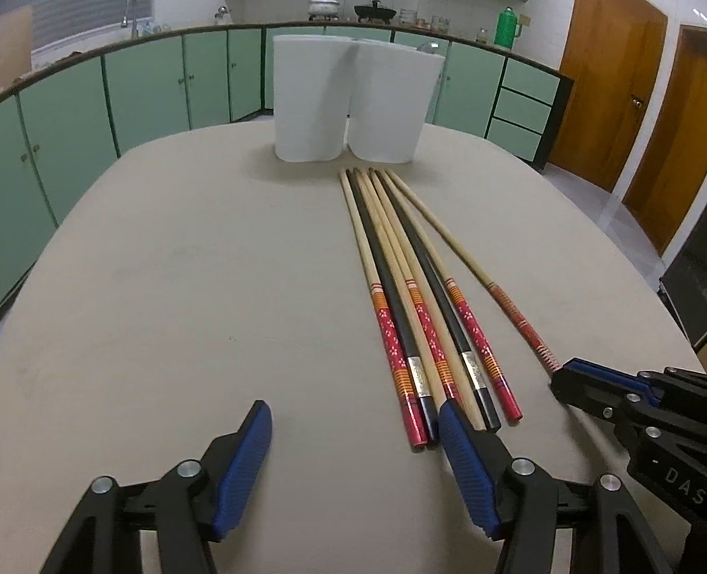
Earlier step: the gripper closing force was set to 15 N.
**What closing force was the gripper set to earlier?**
15 N

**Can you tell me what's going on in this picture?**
Black gripper jaws with blue pads are over a pale table where a row of chopsticks, some patterned in red and some black, lies in front of two white containers, with green cabinets behind.

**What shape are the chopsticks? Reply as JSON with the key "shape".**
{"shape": "long and thin, like slender rods"}

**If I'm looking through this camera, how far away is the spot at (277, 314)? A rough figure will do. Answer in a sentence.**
The camera sees the spot at (277, 314) at a depth of 15 centimeters.

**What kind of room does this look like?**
A kitchen

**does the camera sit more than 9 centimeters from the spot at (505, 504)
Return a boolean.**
false

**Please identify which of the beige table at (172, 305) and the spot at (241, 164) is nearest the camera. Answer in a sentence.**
Looking at the beige table at (172, 305) and the spot at (241, 164), what sits nearer the lens is the beige table at (172, 305).

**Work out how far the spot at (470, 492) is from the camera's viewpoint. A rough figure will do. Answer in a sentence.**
The camera sees the spot at (470, 492) at a depth of 7 centimeters.

